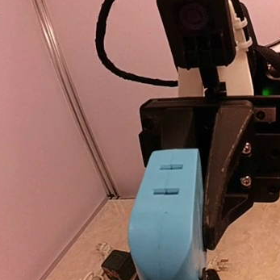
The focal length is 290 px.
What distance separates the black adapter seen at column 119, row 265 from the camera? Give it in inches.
Somewhere near 23 in.
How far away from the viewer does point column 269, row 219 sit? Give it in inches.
Its depth is about 25 in.
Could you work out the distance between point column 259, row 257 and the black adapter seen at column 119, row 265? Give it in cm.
About 30 cm.
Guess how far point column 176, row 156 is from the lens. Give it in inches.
4 in from the camera.
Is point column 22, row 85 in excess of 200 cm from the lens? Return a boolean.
False
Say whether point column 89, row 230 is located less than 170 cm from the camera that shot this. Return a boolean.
True
